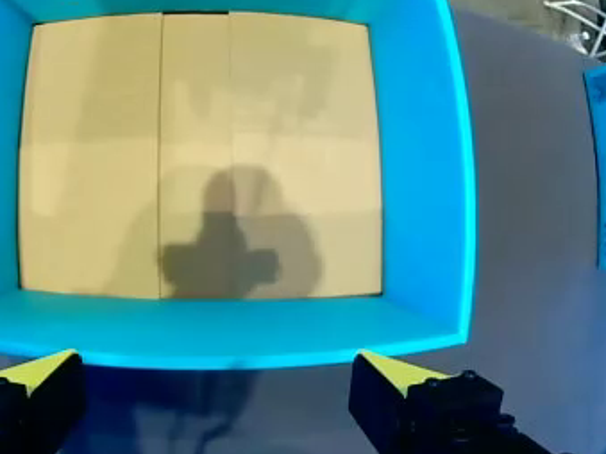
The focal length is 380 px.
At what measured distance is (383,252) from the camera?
368mm

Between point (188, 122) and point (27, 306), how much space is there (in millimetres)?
217

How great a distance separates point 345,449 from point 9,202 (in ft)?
1.434

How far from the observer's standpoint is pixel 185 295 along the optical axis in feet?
1.072

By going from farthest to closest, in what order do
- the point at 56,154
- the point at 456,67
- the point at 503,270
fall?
the point at 503,270 > the point at 56,154 > the point at 456,67

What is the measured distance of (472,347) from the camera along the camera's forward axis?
0.406 meters

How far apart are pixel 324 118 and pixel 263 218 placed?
111mm

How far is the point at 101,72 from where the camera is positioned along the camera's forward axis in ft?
0.980

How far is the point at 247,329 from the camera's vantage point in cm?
25.3

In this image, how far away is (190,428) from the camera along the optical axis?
1.102 feet

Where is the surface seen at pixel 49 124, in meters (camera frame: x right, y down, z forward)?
(-0.236, -0.099, 0.289)

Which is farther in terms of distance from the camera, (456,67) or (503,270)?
(503,270)

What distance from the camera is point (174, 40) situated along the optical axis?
314mm

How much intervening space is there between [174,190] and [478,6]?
1579 millimetres

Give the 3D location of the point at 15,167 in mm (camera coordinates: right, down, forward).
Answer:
(-269, -57, 279)

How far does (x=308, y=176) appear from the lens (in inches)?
13.69

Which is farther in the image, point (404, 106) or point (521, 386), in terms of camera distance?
point (521, 386)

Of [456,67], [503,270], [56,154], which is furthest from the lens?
[503,270]

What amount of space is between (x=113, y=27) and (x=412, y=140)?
298 millimetres

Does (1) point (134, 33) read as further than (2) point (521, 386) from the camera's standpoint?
No

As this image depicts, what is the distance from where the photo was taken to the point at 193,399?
0.336m

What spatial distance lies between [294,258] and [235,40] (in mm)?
214

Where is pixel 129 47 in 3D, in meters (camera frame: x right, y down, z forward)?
(-0.158, -0.174, 0.304)
